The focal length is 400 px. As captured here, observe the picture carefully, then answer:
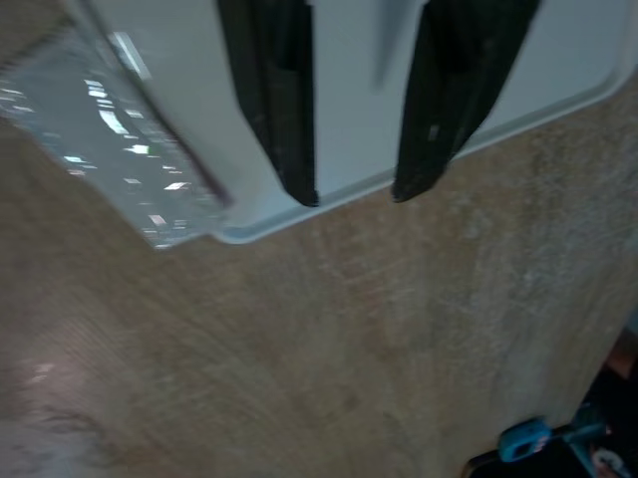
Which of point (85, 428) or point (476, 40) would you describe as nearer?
point (476, 40)

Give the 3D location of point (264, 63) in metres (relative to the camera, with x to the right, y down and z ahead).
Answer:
(-0.008, -0.028, 0.062)

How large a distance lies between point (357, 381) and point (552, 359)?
0.664ft

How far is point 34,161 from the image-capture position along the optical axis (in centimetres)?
11.8

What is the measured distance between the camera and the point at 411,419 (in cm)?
34.7

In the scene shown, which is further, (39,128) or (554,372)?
(554,372)

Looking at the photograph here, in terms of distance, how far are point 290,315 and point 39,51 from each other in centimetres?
14.6

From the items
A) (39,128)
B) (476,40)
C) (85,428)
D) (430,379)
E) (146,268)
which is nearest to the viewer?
(476,40)

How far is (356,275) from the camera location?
0.199m

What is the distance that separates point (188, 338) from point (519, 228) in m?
0.183

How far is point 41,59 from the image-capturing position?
10.3 centimetres

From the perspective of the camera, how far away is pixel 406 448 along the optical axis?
39.9 cm

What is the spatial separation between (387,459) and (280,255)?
0.329 meters

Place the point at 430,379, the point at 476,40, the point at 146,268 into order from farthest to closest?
the point at 430,379 > the point at 146,268 > the point at 476,40

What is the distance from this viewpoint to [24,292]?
149 mm

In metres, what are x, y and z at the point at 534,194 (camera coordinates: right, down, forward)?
(0.111, -0.024, 0.200)

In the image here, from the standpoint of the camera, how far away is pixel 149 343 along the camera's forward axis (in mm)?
187

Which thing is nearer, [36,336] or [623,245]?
[36,336]

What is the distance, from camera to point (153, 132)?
0.122 metres

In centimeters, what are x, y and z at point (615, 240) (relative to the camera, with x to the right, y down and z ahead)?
(19.2, 0.0, 25.2)

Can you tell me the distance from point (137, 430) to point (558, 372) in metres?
0.372

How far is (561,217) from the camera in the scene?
21.9cm

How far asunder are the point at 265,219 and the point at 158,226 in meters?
0.040
